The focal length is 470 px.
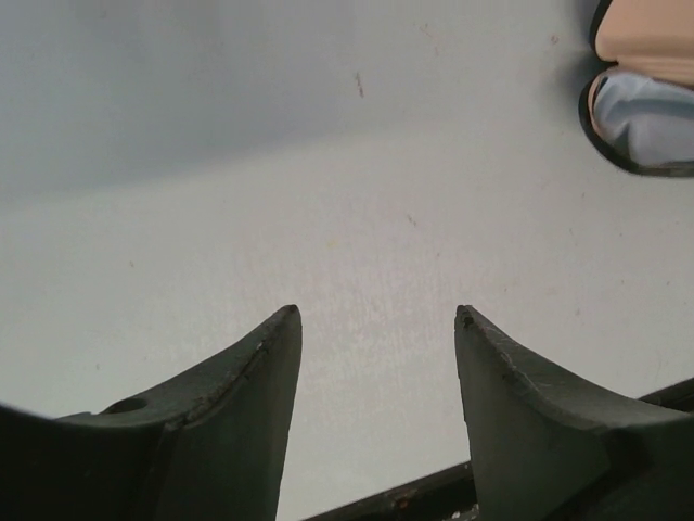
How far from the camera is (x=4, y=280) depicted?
19.9cm

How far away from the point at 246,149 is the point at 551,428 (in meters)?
0.18

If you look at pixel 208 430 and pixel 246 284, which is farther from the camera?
pixel 246 284

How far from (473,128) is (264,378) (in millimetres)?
179

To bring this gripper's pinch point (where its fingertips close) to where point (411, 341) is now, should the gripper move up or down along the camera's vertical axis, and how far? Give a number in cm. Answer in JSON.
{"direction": "down", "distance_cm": 2.7}

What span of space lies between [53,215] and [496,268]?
214 mm

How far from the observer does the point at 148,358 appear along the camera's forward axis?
8.84 inches

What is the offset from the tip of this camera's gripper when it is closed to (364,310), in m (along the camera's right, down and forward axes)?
(0.000, 0.008, 0.098)

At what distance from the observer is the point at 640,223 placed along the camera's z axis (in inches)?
10.94

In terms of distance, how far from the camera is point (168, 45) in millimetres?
188

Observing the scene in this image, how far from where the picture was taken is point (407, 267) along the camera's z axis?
245 millimetres

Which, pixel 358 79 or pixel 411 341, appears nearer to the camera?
pixel 358 79

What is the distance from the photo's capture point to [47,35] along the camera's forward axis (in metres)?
0.18

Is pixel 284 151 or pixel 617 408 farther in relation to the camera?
pixel 284 151

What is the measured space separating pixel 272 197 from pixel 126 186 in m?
0.06

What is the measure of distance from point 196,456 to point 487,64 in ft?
0.71

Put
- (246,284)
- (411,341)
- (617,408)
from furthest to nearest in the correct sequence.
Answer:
(411,341)
(246,284)
(617,408)

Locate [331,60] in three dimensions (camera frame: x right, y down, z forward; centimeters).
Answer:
(-0.7, -8.7, 20.5)

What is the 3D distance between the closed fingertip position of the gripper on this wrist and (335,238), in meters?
0.09

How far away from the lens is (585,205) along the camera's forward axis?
0.26m

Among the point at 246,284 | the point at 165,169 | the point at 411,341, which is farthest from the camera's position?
the point at 411,341

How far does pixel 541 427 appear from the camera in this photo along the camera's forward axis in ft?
0.21

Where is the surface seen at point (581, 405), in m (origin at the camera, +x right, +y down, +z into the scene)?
(0.036, 0.022, 0.069)

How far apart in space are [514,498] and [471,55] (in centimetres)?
20.0

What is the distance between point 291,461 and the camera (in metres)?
0.26

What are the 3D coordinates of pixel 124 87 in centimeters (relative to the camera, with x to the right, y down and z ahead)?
(-8.7, -6.8, 18.9)

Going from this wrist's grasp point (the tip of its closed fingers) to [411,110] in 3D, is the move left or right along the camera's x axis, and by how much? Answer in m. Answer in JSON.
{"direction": "right", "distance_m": 0.021}
